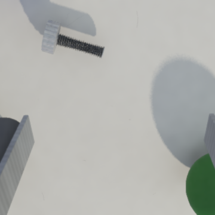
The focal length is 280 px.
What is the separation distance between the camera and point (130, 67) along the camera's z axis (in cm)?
18.9

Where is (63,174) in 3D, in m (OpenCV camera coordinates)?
(-0.037, 0.056, 0.235)

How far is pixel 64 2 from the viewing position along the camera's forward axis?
0.555 feet

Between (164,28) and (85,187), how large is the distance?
0.487 feet

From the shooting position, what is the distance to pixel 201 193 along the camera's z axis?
7.43 inches

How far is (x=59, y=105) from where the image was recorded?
0.203 metres

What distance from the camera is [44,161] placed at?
0.228 meters

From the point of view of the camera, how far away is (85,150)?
0.223m

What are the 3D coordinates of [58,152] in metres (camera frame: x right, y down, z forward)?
(-0.039, 0.036, 0.224)

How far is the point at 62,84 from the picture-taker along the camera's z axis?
195 millimetres

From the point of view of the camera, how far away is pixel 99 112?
0.675 ft

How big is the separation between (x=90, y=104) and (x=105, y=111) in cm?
1.2

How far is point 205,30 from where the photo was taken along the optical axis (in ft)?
0.578

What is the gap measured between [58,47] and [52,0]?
0.029m

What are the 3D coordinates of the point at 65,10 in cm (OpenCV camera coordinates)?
(-2.5, -5.9, 17.1)

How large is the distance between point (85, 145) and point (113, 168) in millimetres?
33
